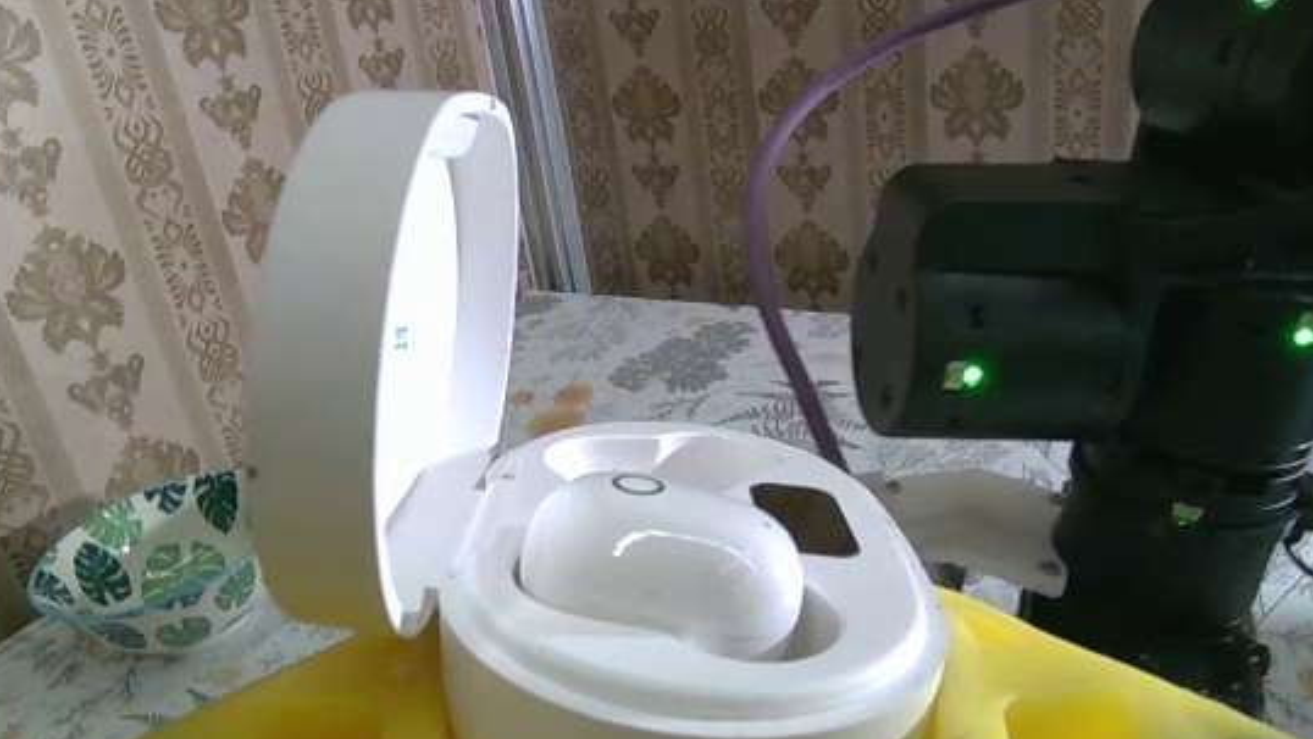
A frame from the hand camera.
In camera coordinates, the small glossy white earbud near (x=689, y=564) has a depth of 7.8 centimeters.
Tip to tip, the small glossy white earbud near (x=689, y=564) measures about 2.4 centimeters.
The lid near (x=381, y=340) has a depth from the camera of 7.4 centimeters.
